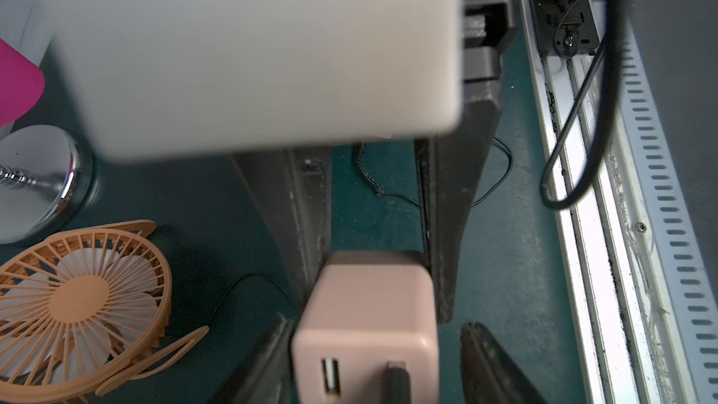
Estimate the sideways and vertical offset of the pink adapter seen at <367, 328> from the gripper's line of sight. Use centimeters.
left by 0.3 cm, then up by 1.5 cm
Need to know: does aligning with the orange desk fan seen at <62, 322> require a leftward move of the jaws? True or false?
true
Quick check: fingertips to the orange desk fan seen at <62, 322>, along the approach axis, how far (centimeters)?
10.0 cm
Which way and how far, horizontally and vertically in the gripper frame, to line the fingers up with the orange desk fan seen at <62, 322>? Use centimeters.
left by 25.2 cm, then down by 12.5 cm
